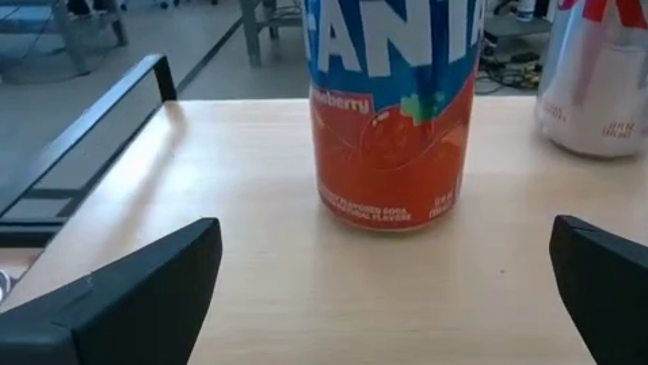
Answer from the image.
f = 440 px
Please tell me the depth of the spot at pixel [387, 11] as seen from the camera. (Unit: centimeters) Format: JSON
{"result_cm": 13.2}

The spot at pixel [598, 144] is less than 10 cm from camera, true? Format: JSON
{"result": false}

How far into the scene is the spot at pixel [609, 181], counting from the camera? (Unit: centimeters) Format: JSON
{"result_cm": 20.9}

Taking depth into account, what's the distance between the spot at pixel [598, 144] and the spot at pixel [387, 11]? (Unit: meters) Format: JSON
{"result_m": 0.144}

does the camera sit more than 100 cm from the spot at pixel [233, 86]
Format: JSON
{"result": true}

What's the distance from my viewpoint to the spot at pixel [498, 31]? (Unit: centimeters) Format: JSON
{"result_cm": 297.0}

